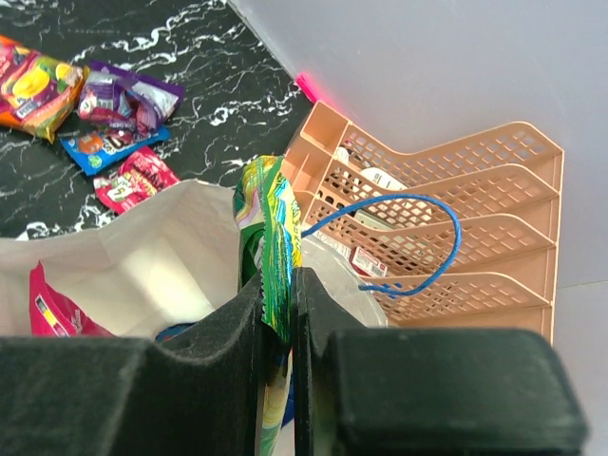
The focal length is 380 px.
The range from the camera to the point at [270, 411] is 137 millimetres.
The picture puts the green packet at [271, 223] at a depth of 150 millimetres.
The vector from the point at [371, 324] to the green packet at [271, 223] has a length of 222 millimetres.
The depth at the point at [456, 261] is 563 millimetres.
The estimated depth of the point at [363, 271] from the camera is 615 millimetres.
